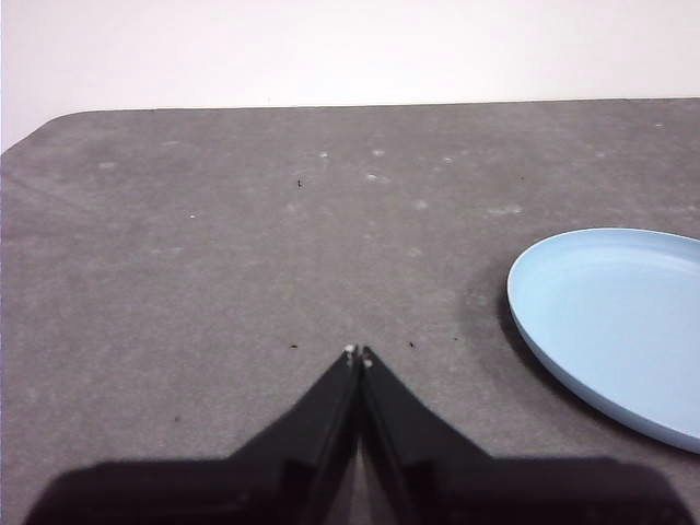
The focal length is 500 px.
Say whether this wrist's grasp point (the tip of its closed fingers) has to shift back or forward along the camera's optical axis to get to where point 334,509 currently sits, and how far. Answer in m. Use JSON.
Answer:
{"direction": "back", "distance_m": 0.033}

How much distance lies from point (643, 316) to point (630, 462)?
0.121 m

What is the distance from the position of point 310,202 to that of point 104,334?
22.4 cm

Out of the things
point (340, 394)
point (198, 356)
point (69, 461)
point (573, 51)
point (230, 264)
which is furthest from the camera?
point (573, 51)

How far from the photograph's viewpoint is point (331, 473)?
0.285 ft

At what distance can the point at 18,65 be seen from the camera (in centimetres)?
67.2

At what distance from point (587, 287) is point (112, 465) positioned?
0.357 m

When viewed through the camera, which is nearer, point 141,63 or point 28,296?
point 28,296

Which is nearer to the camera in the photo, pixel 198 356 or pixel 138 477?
pixel 138 477

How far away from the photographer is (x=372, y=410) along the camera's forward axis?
98 millimetres

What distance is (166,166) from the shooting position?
21.52 inches

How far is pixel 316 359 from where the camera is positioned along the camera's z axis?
30.2 cm

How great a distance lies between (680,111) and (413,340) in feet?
2.214

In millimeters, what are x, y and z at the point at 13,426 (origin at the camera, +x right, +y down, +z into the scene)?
(-178, 84, 257)

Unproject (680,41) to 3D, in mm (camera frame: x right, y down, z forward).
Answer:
(488, -337, 751)

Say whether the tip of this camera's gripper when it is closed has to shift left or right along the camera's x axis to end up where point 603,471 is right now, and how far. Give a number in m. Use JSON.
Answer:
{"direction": "right", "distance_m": 0.026}

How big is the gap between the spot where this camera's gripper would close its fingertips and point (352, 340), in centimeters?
19.4

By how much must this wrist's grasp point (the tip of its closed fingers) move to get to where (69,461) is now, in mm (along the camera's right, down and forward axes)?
(-141, 66, 118)

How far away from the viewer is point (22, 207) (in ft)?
1.506

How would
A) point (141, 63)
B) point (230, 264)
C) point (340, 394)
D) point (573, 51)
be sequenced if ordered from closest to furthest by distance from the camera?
point (340, 394) → point (230, 264) → point (141, 63) → point (573, 51)

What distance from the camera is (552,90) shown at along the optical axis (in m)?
0.775

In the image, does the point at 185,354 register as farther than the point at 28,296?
No

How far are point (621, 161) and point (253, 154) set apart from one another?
42.7cm

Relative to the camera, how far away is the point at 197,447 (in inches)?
9.78

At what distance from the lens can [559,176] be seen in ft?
1.764

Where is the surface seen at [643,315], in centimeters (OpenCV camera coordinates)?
(19.0, 3.5, 33.3)

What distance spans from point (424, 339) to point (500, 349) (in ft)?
0.154
